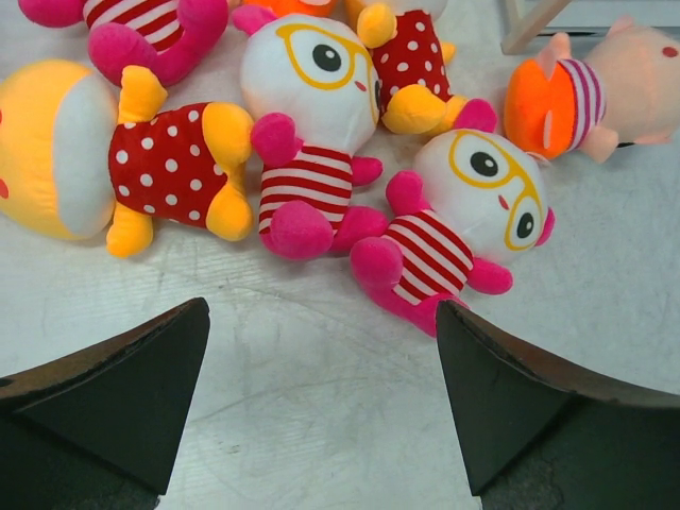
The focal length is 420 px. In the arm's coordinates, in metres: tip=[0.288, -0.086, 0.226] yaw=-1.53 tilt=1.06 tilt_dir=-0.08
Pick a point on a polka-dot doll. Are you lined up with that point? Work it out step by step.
Polka-dot doll: pixel (419, 103)
Spot straight below the gripper: (281, 319)
Error right in the image ≈ 0.091 m
Error up in the image ≈ 0.159 m
Image right, in the arm's axes = (cos(yaw), sin(yaw)) = (cos(-1.53), sin(-1.53)) = (0.041, -0.999)
Image up, in the arm's axes = (-sin(yaw), cos(yaw)) = (0.999, 0.041)
Move = error right × image right + error up × image up = 0.091 × (0.041, -0.999) + 0.159 × (0.999, 0.041) = (0.163, -0.084) m
Goal = tip + move = (0.288, -0.086) + (0.163, -0.084) = (0.451, -0.170) m
Length of the move = √(0.163² + (-0.084)²) = 0.183 m
Lined up (within 0.02 m)? 0.183 ≥ 0.02, so no
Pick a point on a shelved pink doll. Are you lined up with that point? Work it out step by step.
Shelved pink doll: pixel (164, 36)
Spot straight below the gripper: (281, 319)
Error right in the image ≈ -0.099 m
Error up in the image ≈ 0.205 m
Image right, in the arm's axes = (cos(yaw), sin(yaw)) = (cos(-1.53), sin(-1.53)) = (0.041, -0.999)
Image up, in the arm's axes = (-sin(yaw), cos(yaw)) = (0.999, 0.041)
Move = error right × image right + error up × image up = -0.099 × (0.041, -0.999) + 0.205 × (0.999, 0.041) = (0.201, 0.107) m
Goal = tip + move = (0.288, -0.086) + (0.201, 0.107) = (0.489, 0.021) m
Length of the move = √(0.201² + 0.107²) = 0.228 m
Lined up (within 0.02 m)? 0.228 ≥ 0.02, so no
